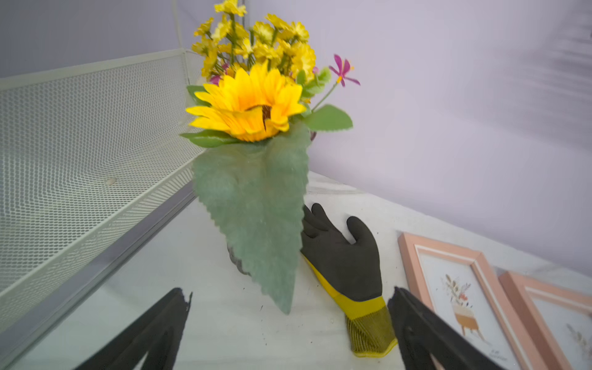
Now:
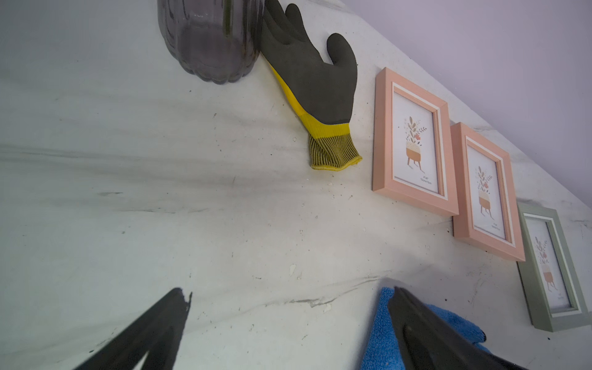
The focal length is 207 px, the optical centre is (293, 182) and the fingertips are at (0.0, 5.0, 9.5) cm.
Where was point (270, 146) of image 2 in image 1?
[310, 333]
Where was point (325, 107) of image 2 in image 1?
[354, 283]
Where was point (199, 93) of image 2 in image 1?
[250, 288]
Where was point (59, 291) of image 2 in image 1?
out of view
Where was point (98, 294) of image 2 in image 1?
out of view
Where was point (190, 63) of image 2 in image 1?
[243, 268]
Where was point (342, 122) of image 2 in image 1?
[374, 296]
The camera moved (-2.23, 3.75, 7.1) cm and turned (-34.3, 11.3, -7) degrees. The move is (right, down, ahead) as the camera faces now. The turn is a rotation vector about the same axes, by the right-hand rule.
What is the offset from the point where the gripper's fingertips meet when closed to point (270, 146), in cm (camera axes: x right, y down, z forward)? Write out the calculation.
Same point in image 1: (310, 333)
Lens distortion: small, but non-square pixels can throw off triangulation
Depth ≈ 24.4 cm
Right of the camera ≈ -2.6 cm
Down from the camera ≈ -3.9 cm
Offset = (right, down, depth) - fingertips = (-2.6, -3.9, 24.4) - (0.0, 5.0, 9.5) = (-2.6, -8.9, 14.9) cm
Would the fingertips close on that exact spot? no
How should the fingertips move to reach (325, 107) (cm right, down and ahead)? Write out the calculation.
Same point in image 1: (354, 283)
Lens distortion: small, but non-square pixels can throw off triangulation
Depth ≈ 26.3 cm
Right of the camera ≈ 4.1 cm
Down from the camera ≈ -8.9 cm
Offset = (right, down, depth) - fingertips = (4.1, -8.9, 26.3) - (0.0, 5.0, 9.5) = (4.1, -13.9, 16.8) cm
Would the fingertips close on that exact spot? no
